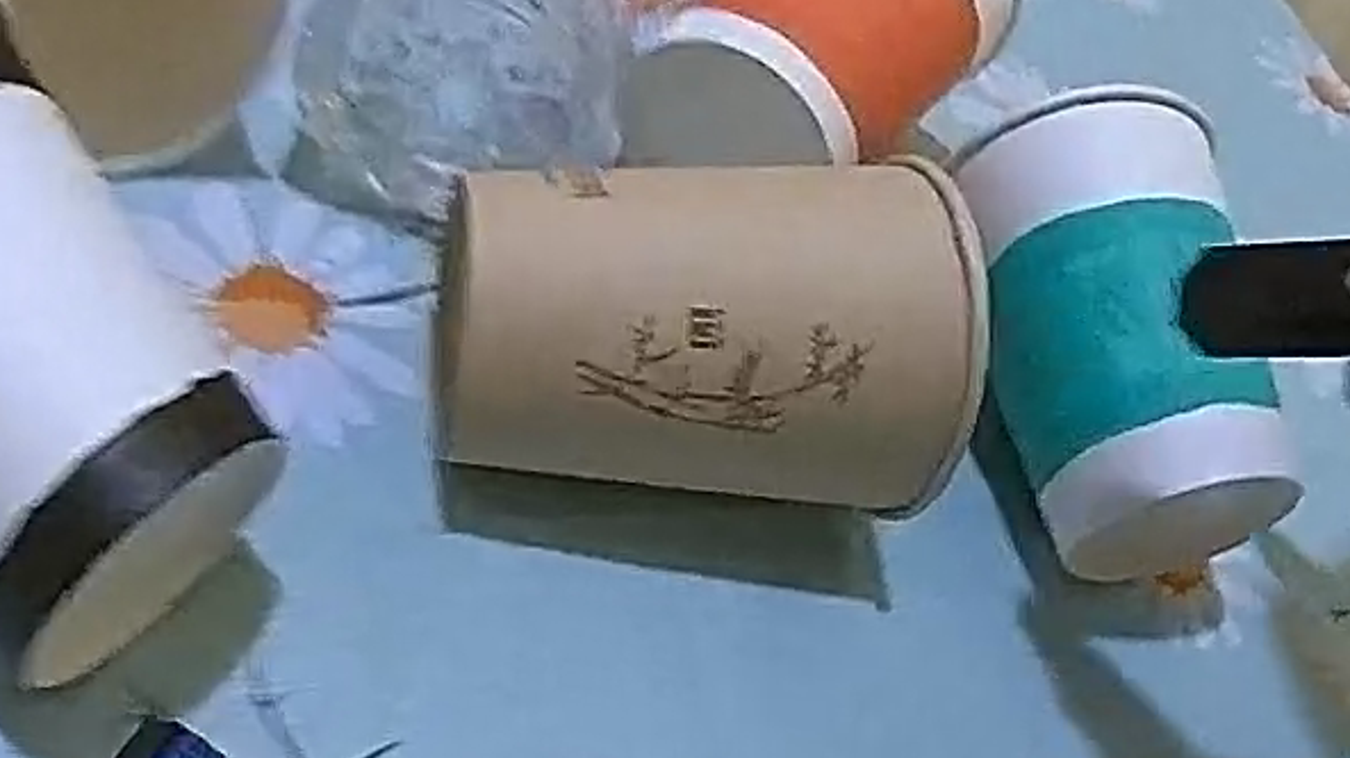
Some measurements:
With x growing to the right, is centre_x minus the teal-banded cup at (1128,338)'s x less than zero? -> Yes
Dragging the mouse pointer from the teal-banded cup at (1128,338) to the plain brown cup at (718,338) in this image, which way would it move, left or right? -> Left
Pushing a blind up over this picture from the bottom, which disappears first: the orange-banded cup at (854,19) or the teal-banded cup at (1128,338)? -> The teal-banded cup
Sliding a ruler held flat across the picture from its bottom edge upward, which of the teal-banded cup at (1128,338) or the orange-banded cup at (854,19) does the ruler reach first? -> The teal-banded cup
